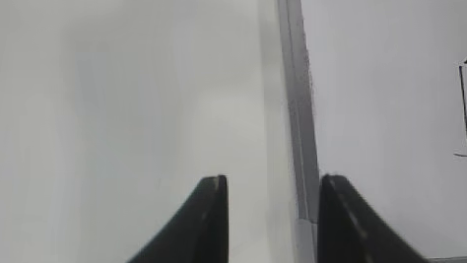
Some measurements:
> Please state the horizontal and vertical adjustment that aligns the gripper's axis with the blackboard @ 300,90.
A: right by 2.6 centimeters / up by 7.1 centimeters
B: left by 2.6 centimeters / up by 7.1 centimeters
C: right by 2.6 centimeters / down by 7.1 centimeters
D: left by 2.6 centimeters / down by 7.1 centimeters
C: right by 2.6 centimeters / down by 7.1 centimeters
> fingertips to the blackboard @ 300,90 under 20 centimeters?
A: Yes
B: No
B: No
